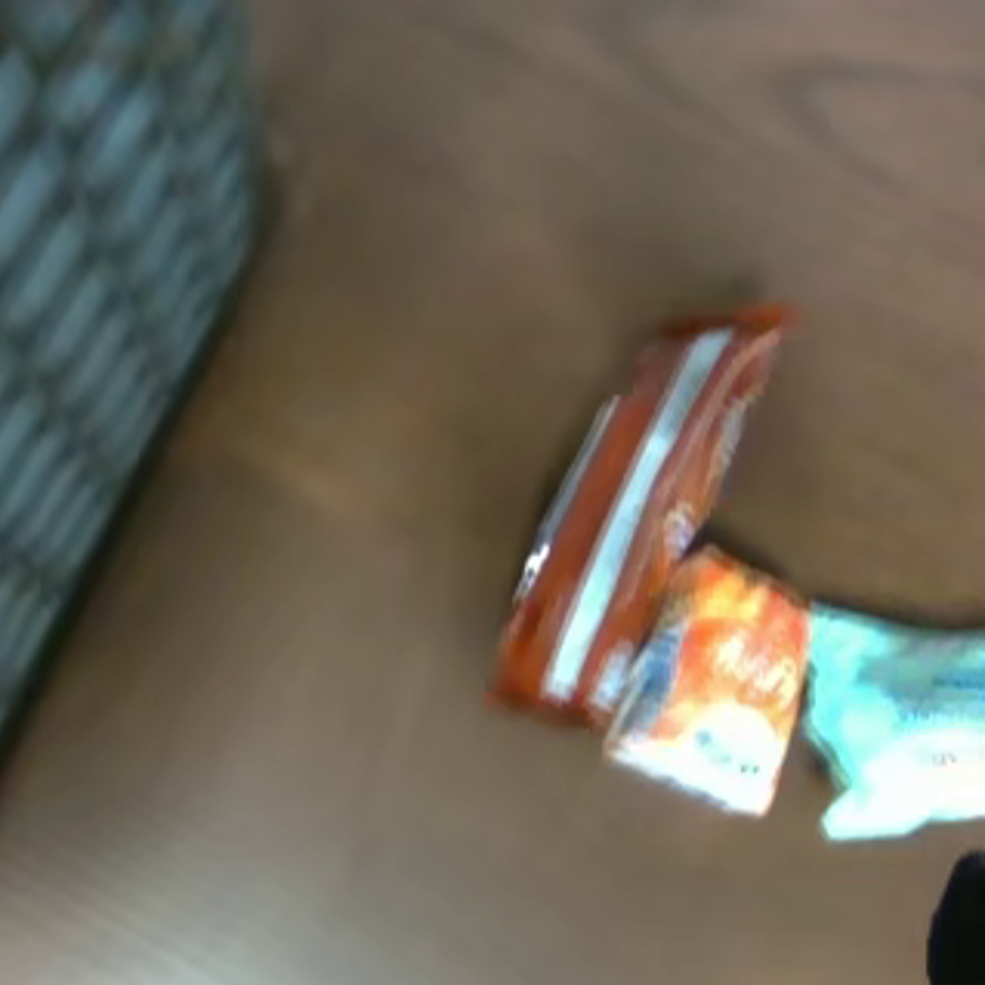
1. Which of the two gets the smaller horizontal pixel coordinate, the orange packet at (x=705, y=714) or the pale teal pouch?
The orange packet.
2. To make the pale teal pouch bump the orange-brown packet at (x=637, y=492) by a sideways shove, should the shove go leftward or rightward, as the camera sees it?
Leftward.
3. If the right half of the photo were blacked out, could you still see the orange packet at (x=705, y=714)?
No.
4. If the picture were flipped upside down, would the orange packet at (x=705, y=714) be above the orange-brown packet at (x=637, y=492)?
Yes.
